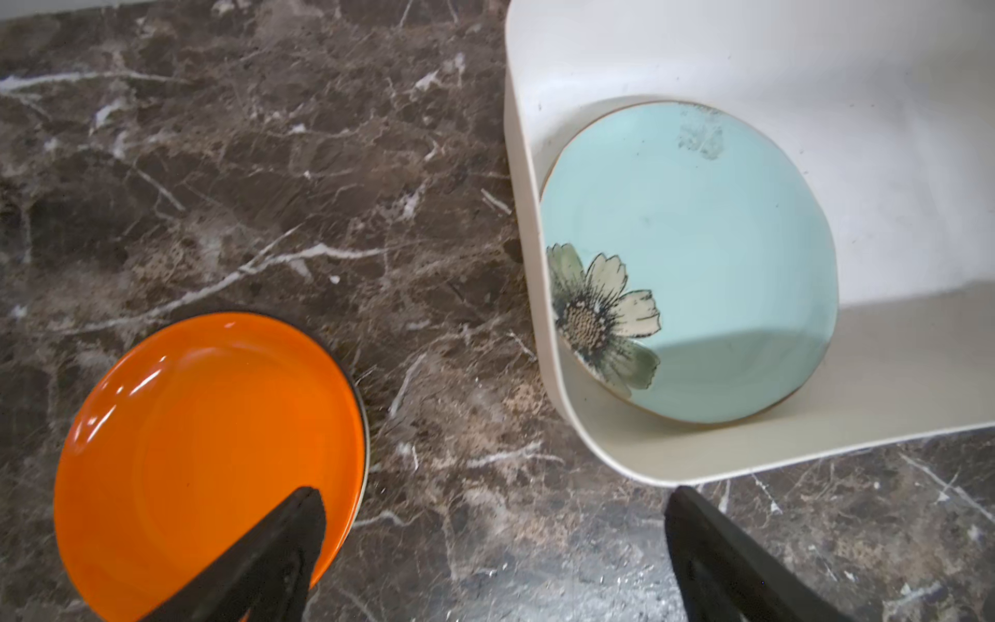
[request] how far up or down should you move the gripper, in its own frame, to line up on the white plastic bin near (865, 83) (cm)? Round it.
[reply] Shift 11 centimeters up.
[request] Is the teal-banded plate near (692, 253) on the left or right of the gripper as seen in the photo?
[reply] Pretty sure it's right.
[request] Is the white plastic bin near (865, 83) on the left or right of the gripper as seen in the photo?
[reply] Pretty sure it's right.
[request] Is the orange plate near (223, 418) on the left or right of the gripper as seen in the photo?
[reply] Pretty sure it's left.
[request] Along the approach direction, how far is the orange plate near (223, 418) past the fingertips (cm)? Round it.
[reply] Roughly 9 centimeters ahead of the tips.
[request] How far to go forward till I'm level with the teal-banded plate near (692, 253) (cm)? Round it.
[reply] The teal-banded plate near (692, 253): 16 centimeters.
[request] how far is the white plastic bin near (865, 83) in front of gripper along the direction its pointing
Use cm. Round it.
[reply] 26 centimeters or so.
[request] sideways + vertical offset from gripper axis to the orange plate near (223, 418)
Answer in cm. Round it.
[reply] It's 15 centimeters left and 5 centimeters down.
